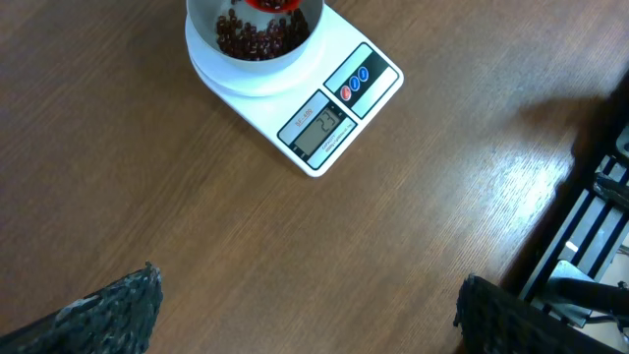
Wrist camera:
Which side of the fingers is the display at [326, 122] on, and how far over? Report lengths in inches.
right 0.5 inches
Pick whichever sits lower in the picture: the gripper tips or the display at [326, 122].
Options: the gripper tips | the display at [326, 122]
the gripper tips
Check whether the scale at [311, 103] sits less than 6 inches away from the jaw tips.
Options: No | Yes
No
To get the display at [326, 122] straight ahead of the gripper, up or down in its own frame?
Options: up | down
down
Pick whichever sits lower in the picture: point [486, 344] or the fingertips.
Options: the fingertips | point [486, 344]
point [486, 344]
